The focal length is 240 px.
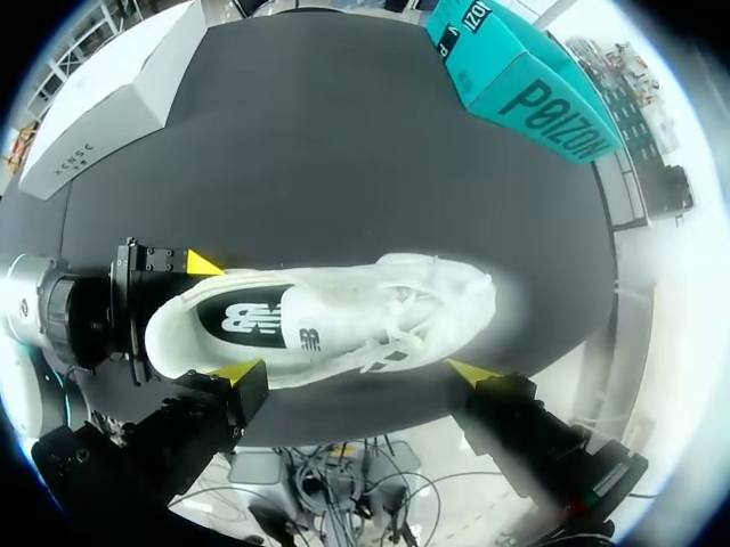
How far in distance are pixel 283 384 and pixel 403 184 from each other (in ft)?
0.752

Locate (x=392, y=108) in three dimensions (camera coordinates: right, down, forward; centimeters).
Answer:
(4.6, -21.7, 25.6)

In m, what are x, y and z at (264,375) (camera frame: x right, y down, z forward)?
(-0.044, 0.047, 0.101)

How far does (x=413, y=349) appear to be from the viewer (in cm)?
16.5

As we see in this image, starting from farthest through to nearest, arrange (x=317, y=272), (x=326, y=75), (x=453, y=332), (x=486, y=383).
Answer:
1. (x=326, y=75)
2. (x=453, y=332)
3. (x=317, y=272)
4. (x=486, y=383)

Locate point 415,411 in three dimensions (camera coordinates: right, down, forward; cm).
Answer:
(6.9, 16.0, 24.6)

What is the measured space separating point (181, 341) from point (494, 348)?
1.095 ft

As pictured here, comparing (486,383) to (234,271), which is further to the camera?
(234,271)

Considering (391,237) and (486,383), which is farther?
(391,237)

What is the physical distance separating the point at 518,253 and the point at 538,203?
4.54 inches

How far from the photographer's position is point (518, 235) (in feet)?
0.934

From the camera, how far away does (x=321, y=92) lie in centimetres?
23.8

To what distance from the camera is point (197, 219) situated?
0.209 meters

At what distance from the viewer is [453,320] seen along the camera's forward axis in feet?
0.558

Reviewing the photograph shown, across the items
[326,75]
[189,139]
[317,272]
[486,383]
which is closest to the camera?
[486,383]

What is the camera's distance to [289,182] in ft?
0.750

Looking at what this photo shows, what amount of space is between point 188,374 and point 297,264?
0.544 ft

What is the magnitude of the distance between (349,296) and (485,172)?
27.4 cm

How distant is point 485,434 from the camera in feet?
0.203

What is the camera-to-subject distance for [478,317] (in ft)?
0.636

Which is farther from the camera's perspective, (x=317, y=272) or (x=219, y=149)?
(x=219, y=149)

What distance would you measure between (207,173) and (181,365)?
20.2 cm

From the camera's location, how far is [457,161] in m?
0.269
